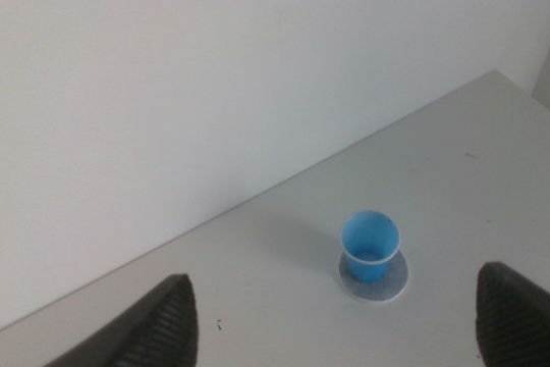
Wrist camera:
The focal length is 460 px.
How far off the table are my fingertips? 43.0 cm
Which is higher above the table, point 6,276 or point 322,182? point 6,276
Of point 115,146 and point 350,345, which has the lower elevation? point 350,345
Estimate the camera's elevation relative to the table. 54.2 cm
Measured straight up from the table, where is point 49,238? 11.7 cm
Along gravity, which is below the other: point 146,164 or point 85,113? point 146,164
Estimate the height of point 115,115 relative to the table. 23.5 cm
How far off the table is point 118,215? 10.2 cm
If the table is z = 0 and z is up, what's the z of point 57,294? 2.0 cm
